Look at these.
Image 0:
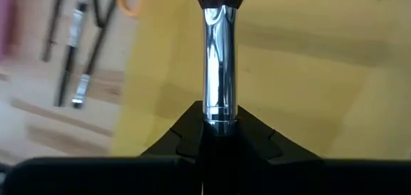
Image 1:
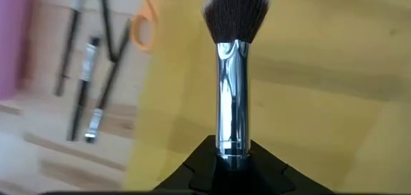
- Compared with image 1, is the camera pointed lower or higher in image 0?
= lower
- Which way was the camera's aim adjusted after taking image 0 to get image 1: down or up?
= up
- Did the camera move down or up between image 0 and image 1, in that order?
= up
